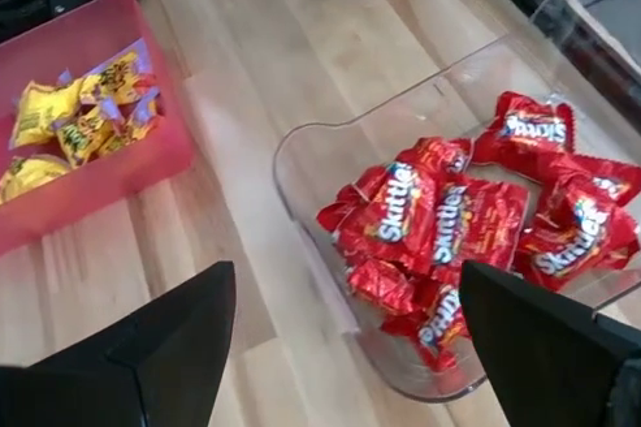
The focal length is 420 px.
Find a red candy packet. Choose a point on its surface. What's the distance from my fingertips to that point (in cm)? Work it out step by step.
Where the fingertips would meet: at (354, 277), depth: about 10.9 cm
Red candy packet: at (529, 132), depth: about 31.6 cm
Ahead = object depth - fingertip depth = 31.6 - 10.9 = 20.7 cm
Right of the fingertips: about 15.2 cm
Down from the fingertips: about -7.4 cm
Distance = sqrt(ahead^2 + right^2 + down^2) = sqrt(20.7^2 + 15.2^2 + (-7.4)^2) = 26.7 cm
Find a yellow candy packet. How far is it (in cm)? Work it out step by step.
Location: (121, 77)
Opposite edges: (86, 103), (150, 62)
Span in the image = sqrt((150 - 86)^2 + (103 - 62)^2) = 76 px
Real span: about 7.3 cm
Distance from the camera = focal length * real span / span in the image = 420 * 7.3 / 76 = 40.3 cm
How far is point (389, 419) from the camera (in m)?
0.281
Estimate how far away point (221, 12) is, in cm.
46.1
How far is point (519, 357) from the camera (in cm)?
8.1
